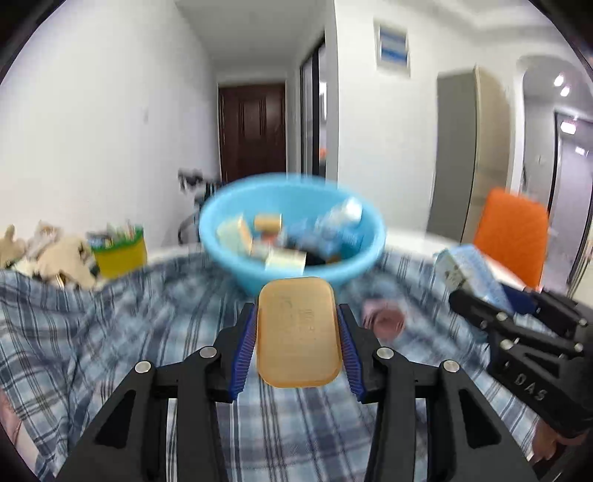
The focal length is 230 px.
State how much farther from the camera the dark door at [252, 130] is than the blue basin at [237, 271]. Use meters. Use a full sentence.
The difference in camera distance, the dark door at [252, 130] minus the blue basin at [237, 271], is 3.385 m.
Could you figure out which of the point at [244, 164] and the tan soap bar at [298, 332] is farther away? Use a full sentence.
Between the point at [244, 164] and the tan soap bar at [298, 332], the more distant from the lens is the point at [244, 164].
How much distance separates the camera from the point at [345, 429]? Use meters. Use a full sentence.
In this image, the depth of the point at [345, 429] is roughly 0.175 m.
